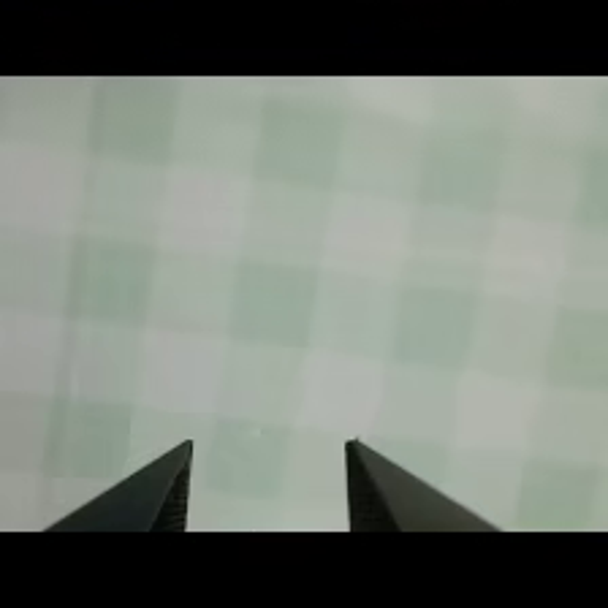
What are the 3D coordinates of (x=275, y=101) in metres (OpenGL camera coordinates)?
(0.006, 0.116, -0.304)

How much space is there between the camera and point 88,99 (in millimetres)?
299

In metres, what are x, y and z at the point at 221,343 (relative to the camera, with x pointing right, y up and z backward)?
(-0.021, -0.003, -0.311)

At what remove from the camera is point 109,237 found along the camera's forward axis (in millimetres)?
306

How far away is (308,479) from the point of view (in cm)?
32.0

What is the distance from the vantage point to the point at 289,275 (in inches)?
12.32

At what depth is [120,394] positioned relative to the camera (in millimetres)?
309

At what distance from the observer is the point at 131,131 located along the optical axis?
0.990 ft

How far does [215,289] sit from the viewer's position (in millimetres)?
311

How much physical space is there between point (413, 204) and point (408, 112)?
1.77 inches

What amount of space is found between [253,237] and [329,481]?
131mm

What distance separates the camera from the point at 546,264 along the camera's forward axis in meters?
0.320

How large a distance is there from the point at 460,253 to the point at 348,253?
0.057 m

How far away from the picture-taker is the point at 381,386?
12.60 inches

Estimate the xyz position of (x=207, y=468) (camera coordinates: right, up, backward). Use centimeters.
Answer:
(-2.9, -6.6, -31.6)

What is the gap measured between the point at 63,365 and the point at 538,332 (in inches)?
9.53

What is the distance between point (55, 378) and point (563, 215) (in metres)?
0.269

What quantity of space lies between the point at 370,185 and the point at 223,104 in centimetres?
8.2
